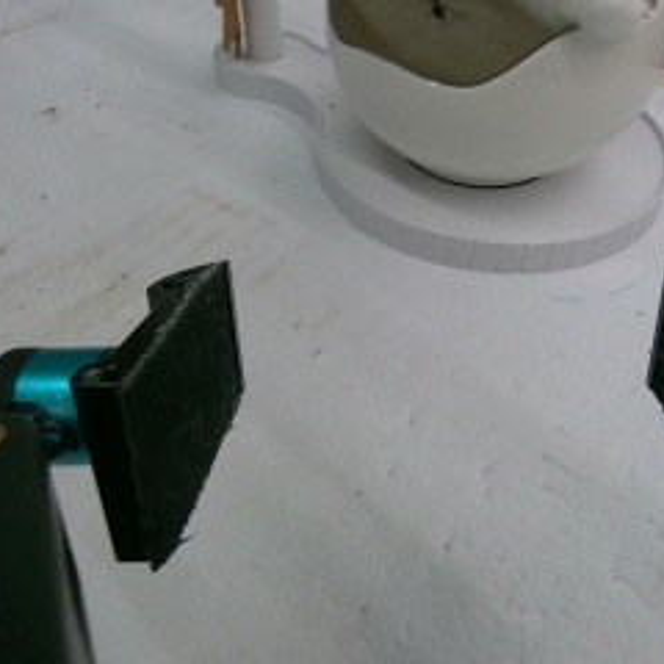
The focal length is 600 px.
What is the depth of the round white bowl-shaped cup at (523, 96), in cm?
22.4
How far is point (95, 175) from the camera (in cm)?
27.6
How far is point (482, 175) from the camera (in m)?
0.24
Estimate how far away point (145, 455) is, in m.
0.08
